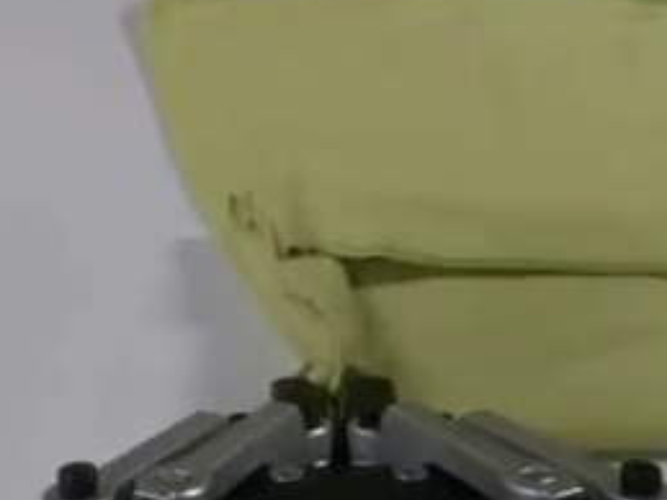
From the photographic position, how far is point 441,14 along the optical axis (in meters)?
0.421

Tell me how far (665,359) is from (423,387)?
0.235 feet

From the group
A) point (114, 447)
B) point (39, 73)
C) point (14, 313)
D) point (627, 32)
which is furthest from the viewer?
point (627, 32)

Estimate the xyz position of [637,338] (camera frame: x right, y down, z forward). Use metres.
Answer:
(0.091, 0.026, 0.265)

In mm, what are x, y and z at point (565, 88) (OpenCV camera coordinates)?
(103, -72, 383)

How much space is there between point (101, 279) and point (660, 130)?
9.49 inches

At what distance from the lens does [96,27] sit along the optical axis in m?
0.381

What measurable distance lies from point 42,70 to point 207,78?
70 millimetres

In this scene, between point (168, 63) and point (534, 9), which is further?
point (534, 9)

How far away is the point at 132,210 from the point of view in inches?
11.39

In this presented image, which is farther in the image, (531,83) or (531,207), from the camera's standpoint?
(531,83)

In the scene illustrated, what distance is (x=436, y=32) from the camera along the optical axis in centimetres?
40.7

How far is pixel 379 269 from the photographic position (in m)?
0.275

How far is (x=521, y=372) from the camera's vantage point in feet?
0.819

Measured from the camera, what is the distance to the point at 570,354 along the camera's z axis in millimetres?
257

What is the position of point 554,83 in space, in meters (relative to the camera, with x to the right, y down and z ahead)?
(0.100, -0.075, 0.386)

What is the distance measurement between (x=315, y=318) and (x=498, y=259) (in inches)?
2.71

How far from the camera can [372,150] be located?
0.327 metres

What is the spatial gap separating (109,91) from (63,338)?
0.135 m

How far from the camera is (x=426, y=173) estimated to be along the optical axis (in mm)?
320

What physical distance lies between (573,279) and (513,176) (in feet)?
0.189

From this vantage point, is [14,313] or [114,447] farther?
[14,313]

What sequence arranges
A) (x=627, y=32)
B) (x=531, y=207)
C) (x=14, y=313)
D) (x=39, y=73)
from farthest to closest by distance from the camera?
(x=627, y=32)
(x=39, y=73)
(x=531, y=207)
(x=14, y=313)
